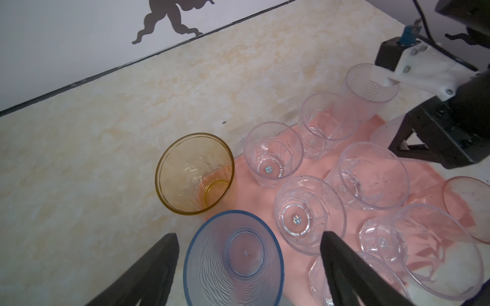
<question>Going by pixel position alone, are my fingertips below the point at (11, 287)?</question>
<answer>No</answer>
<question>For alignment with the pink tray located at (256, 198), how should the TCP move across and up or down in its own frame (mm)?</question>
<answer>Right by 17mm and down by 124mm</answer>
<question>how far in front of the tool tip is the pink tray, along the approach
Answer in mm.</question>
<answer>About 168mm</answer>
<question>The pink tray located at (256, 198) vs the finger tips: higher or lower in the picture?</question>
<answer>Higher</answer>
